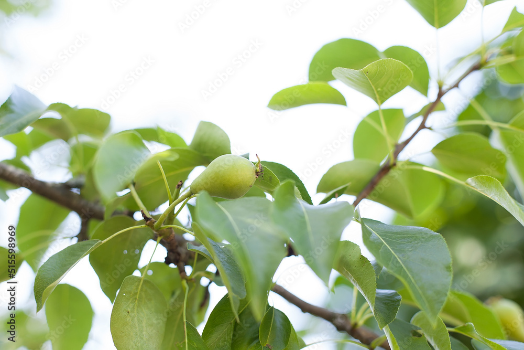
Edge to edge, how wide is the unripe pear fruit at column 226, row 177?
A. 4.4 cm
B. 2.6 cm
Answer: B. 2.6 cm
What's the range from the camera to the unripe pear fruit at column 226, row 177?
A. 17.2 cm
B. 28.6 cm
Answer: B. 28.6 cm
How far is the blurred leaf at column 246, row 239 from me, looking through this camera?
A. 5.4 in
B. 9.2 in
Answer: B. 9.2 in
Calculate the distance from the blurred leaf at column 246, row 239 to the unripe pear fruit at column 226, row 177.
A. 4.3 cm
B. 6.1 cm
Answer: B. 6.1 cm
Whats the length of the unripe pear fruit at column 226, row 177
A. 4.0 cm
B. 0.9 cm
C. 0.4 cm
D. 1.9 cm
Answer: A. 4.0 cm
